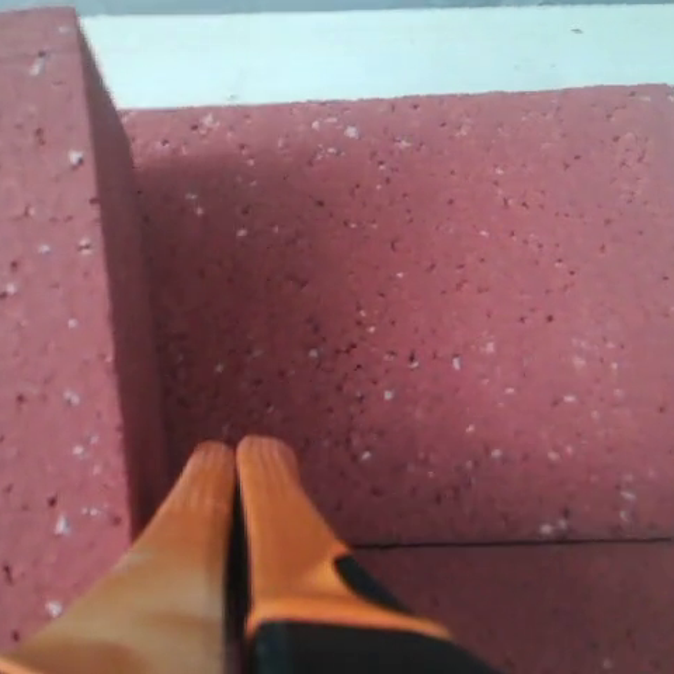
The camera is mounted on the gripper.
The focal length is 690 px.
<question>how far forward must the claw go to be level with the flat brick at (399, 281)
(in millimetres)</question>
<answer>Roughly 57mm ahead of the tips.</answer>
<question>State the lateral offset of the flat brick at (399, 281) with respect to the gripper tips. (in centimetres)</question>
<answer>For the flat brick at (399, 281): 3.9cm to the right.</answer>
